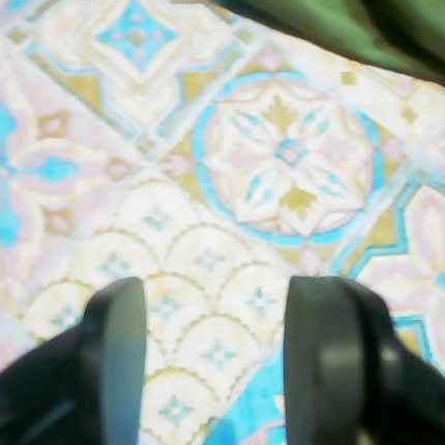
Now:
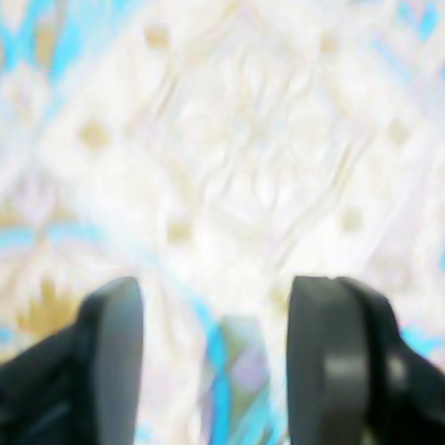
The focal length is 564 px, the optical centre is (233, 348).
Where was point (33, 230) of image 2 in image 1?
[271, 69]
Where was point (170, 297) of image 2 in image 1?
[346, 107]
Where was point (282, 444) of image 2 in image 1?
[416, 193]
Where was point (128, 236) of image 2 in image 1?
[322, 75]
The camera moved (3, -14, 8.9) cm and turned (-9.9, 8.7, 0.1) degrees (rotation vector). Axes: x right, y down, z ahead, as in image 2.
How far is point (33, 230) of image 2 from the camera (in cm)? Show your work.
Match in image 1: (271, 69)
Lens distortion: small
With the camera's turn undone = (271, 69) rotated by (9.9, -8.7, -0.1) degrees = (184, -66)
Parallax in y = -66 − 230 = -296 px
Pixels from centre = -66 − 348 = -414 px
Depth = (focal length × move down − pixels from centre × move ahead) / parallax = (564 × (-14) − (-414) × 8.9) / (-296) = (-7896 − (-3684.6)) / (-296) = -4211.4 / (-296) = 14.2 cm
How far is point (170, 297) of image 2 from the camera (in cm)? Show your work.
Match in image 1: (346, 107)
Lens distortion: small
With the camera's turn undone = (346, 107) rotated by (9.9, -8.7, -0.1) degrees = (265, -13)
Parallax in y = -13 − 297 = -310 px
Pixels from centre = -13 − 348 = -361 px
Depth = (focal length × move down − pixels from centre × move ahead) / parallax = (564 × (-14) − (-361) × 8.9) / (-310) = (-7896 − (-3212.9)) / (-310) = -4683.1 / (-310) = 15.1 cm
